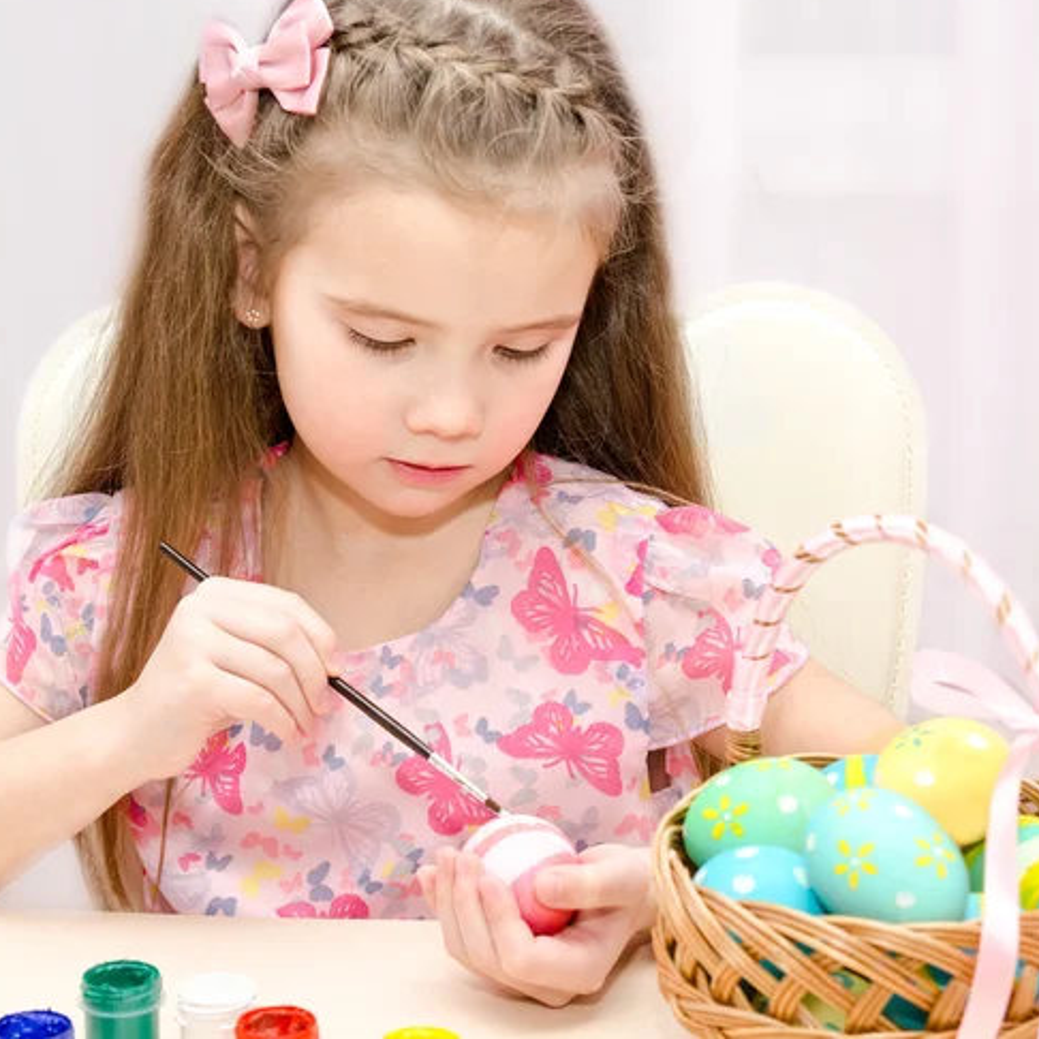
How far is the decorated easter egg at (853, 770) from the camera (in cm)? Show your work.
Endpoints: (823, 770), (876, 762)
Physical span ≈ 2.1 cm
Span in pixels = √((876 − 823)² + (770 − 762)²) = 54 px
Focal length ≈ 3280 px
Distance from the camera = focal length × physical span ÷ span in pixels = 3280 × 2.1 ÷ 54 = 127.6 cm
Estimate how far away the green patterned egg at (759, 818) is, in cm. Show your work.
Endpoints: (685, 816), (833, 794)
Physical span ≈ 5.7 cm
Span in pixels = √((833 − 685)² + (816 − 794)²) = 150 px
Distance from the camera = focal length × physical span ÷ span in pixels = 3280 × 5.7 ÷ 150 = 124.6 cm
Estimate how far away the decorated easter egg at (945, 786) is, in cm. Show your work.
Endpoints: (878, 755), (985, 834)
Physical span ≈ 5.1 cm
Span in pixels = √((985 − 878)² + (834 − 755)²) = 133 px
Distance from the camera = focal length × physical span ÷ span in pixels = 3280 × 5.1 ÷ 133 = 125.8 cm
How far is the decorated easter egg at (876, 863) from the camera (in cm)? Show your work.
Endpoints: (804, 858), (963, 858)
Physical span ≈ 5.7 cm
Span in pixels = 963 − 804 = 159 px
Distance from the camera = focal length × physical span ÷ span in pixels = 3280 × 5.7 ÷ 159 = 117.6 cm
